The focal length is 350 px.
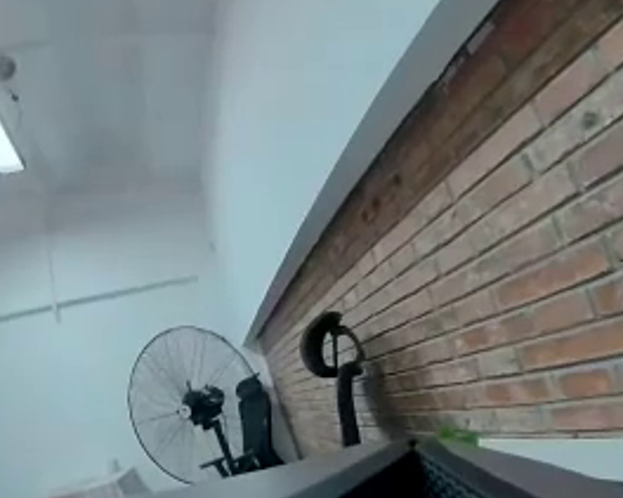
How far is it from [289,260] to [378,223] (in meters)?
0.499

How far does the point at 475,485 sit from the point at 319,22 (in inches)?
35.64

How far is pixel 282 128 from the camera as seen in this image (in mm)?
1093

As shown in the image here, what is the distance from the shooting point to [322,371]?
86.8 centimetres

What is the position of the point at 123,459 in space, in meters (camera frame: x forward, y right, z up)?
(2.458, -1.487, -1.504)

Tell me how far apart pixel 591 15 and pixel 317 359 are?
2.882 ft

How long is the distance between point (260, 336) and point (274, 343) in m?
0.398

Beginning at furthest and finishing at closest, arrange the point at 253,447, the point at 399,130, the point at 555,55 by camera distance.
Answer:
the point at 253,447 > the point at 399,130 > the point at 555,55

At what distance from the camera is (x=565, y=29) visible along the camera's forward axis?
1.211 ft

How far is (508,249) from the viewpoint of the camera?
1.735 feet

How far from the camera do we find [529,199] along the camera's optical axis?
0.476m

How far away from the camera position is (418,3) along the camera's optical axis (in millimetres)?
455

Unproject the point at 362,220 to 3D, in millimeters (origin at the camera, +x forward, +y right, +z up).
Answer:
(998, 139, 80)

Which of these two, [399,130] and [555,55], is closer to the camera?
[555,55]

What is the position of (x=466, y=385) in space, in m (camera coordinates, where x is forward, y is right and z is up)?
(0.678, 0.317, -0.297)

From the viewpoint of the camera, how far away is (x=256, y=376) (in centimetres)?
269.8

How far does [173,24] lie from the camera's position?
2.014 m

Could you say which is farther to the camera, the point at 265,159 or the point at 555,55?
the point at 265,159

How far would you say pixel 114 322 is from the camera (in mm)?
2853

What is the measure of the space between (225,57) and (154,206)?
6.088ft

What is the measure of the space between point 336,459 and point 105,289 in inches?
130.86

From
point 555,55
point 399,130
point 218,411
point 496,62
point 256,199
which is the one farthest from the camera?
point 218,411
